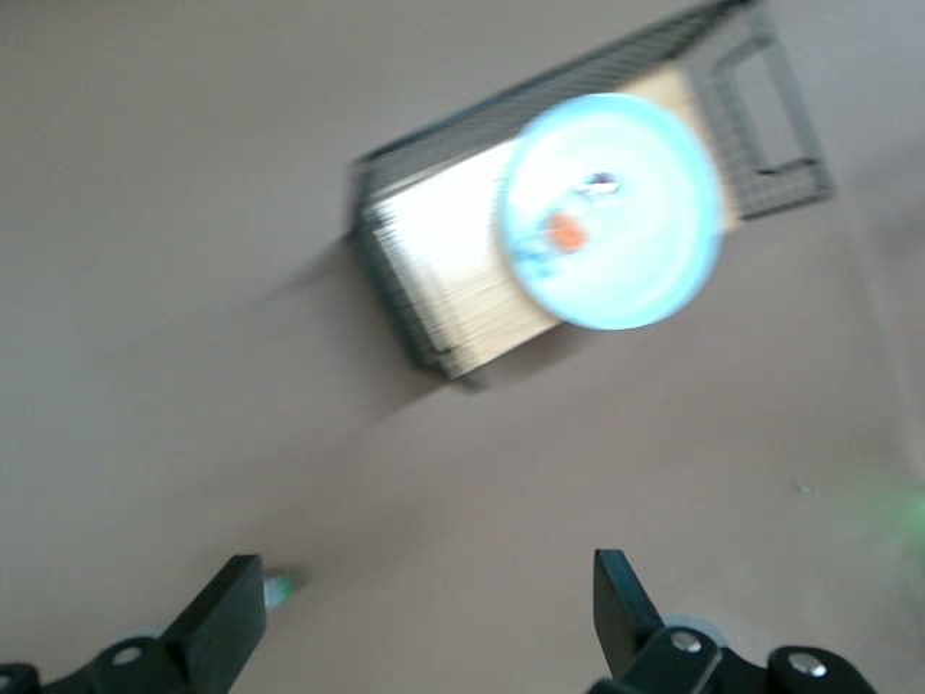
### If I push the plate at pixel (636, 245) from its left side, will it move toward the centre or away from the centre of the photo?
away from the centre

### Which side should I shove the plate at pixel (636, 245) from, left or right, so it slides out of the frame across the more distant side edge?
right

